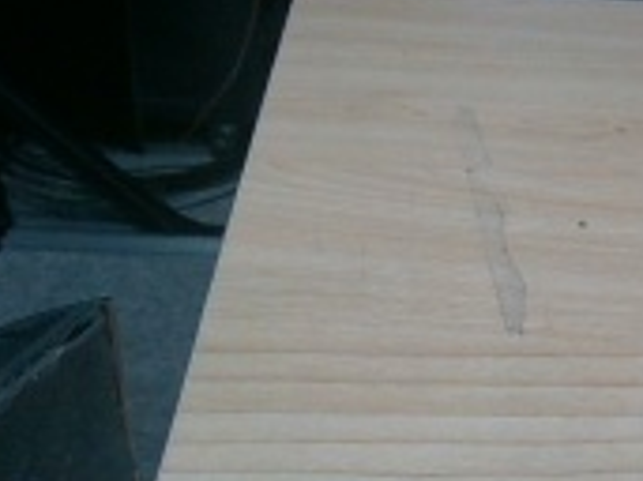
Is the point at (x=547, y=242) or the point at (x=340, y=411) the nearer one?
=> Should be the point at (x=340, y=411).
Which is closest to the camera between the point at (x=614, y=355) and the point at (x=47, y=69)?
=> The point at (x=614, y=355).
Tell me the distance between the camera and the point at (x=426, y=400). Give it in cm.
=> About 18.7 cm.
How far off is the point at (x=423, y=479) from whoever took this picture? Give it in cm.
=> Maybe 16.6 cm.
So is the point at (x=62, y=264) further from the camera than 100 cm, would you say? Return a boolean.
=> True
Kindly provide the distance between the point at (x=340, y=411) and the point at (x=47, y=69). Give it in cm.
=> Around 154.5 cm.
